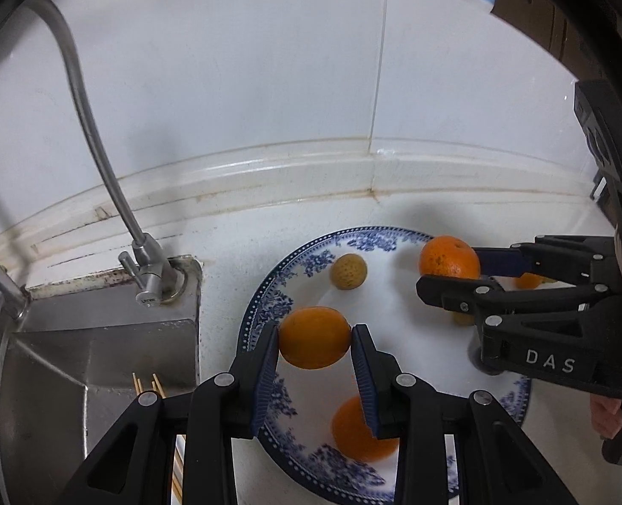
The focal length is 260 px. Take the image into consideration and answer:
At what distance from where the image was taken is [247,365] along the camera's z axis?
82 mm

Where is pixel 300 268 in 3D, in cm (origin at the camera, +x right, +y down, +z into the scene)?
(-0.8, 1.2, 20.0)

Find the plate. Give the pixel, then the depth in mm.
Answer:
[275,303], 178 mm

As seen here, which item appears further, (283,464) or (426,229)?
(426,229)

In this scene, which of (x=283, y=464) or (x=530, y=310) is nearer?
(x=530, y=310)

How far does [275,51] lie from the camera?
17.0 cm

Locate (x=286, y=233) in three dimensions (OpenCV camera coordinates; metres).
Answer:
(-0.023, -0.018, 0.244)

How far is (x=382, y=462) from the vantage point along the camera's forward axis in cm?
10.8

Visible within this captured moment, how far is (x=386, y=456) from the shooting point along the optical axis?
3.98 inches

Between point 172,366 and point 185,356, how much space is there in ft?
0.13

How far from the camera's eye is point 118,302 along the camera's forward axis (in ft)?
0.67

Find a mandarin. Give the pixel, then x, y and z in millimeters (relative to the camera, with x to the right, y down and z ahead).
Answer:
(315,337), at (2, 36, 108)

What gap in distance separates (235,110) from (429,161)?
0.22 m

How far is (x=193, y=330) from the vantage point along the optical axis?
20.2 cm

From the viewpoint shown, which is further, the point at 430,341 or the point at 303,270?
the point at 303,270

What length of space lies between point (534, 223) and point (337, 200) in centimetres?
29.3

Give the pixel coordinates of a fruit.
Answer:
[362, 431]

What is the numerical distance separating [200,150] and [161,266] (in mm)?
116

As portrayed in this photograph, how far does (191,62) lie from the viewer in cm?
15.9

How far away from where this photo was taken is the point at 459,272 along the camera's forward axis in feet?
0.44
